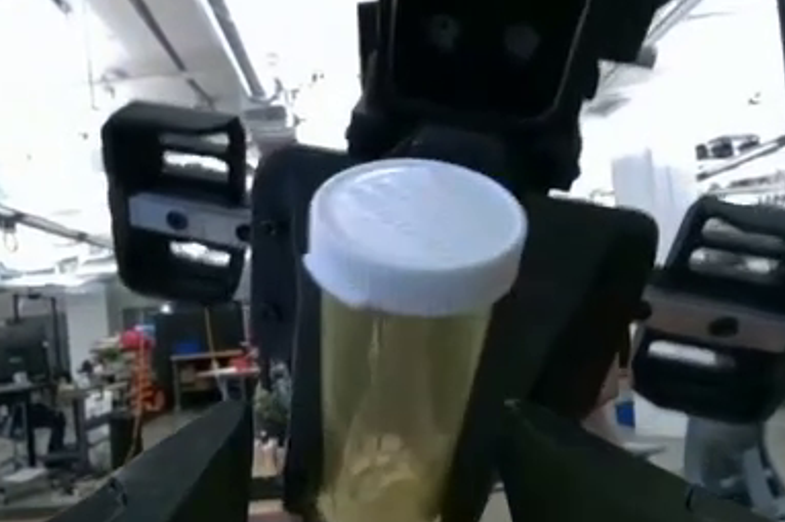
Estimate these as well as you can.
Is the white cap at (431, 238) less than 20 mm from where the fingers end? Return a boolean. False
